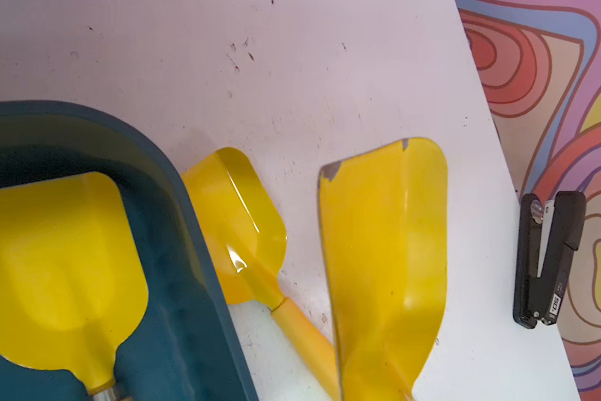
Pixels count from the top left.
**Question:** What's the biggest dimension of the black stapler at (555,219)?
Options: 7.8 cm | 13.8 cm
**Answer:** 13.8 cm

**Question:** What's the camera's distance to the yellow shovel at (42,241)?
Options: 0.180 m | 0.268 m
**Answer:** 0.180 m

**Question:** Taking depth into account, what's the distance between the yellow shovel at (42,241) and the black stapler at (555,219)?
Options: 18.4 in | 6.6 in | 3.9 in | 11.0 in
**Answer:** 18.4 in

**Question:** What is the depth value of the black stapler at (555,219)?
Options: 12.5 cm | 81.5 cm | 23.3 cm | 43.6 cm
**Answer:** 43.6 cm

